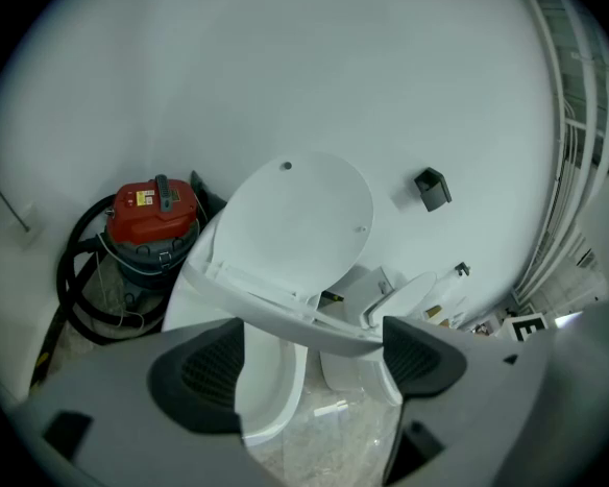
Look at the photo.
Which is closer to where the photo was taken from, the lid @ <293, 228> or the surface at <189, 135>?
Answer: the lid @ <293, 228>
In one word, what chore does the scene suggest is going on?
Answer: Cleaning
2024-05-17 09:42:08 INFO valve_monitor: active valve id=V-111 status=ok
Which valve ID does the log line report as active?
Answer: V-111
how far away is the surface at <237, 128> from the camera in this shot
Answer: 0.496 m
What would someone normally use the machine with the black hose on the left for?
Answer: It is normally used for vacuuming up dust and dirt.
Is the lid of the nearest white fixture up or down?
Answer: Raised up
